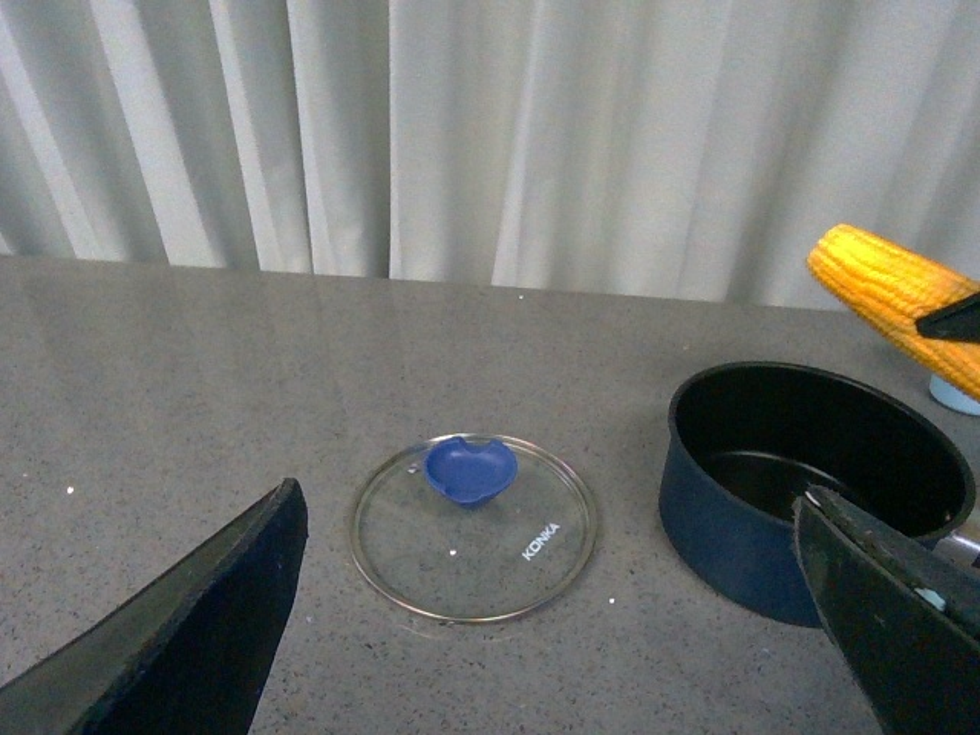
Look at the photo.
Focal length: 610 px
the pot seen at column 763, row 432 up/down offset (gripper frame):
down: 20.0 centimeters
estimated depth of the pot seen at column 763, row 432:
46.6 centimeters
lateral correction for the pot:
right
